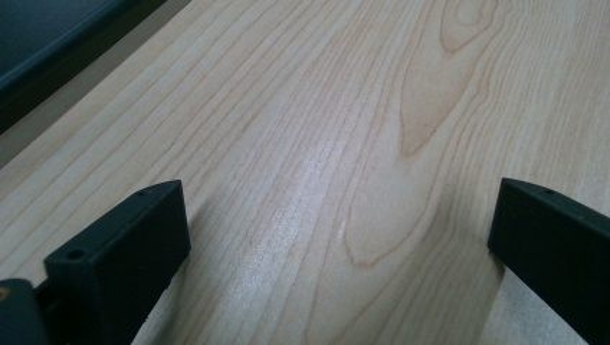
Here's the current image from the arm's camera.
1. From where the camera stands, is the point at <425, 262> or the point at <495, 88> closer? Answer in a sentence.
Out of the point at <425, 262> and the point at <495, 88>, closest to the camera is the point at <425, 262>.
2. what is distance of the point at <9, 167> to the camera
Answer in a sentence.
Relative to the camera, the point at <9, 167> sits at a depth of 8.5 cm.
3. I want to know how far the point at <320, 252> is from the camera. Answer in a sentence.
The point at <320, 252> lies at roughly 7.6 cm from the camera.
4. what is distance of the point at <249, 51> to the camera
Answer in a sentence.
The distance between the lens and the point at <249, 51> is 10.5 cm.
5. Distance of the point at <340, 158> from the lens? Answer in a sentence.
The camera is separated from the point at <340, 158> by 8.7 cm.
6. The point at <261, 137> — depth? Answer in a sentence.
From the lens, the point at <261, 137> is about 9.0 cm away.
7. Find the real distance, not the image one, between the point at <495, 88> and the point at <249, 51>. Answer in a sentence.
The Euclidean distance from the point at <495, 88> to the point at <249, 51> measures 8.1 cm.
